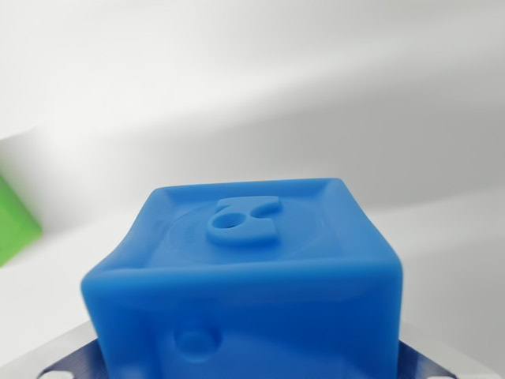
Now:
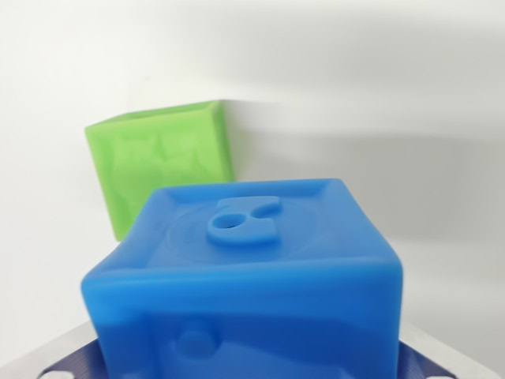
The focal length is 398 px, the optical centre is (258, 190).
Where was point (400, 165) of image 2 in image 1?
[191, 138]
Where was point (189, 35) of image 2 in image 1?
out of view
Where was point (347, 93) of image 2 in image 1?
[95, 85]
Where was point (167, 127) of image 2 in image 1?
out of view
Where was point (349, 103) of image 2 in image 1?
[104, 95]
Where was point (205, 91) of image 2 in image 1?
out of view
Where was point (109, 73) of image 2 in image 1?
out of view
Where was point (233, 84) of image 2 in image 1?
out of view
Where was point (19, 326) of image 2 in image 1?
out of view
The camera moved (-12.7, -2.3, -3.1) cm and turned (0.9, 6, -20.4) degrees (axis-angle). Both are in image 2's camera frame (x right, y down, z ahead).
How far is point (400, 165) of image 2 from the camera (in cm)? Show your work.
Same point in image 1: (191, 138)
Lens distortion: small
With the camera's turn undone = (191, 138) rotated by (-0.9, -6, 20.4) degrees = (170, 115)
Parallax in x = 170 − 400 = -230 px
Pixels from centre = 170 − 258 = -88 px
Depth = (focal length × move right − pixels from centre × move ahead) ÷ parallax = (398 × (-12.7) − (-88) × (-3.1)) ÷ (-230) = (-5054.6 − 272.8) ÷ (-230) = -5327.4 ÷ (-230) = 23.2 cm
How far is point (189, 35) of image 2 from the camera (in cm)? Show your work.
Same point in image 1: out of view, so can't triangulate
Estimated depth ≈ 21.4 cm
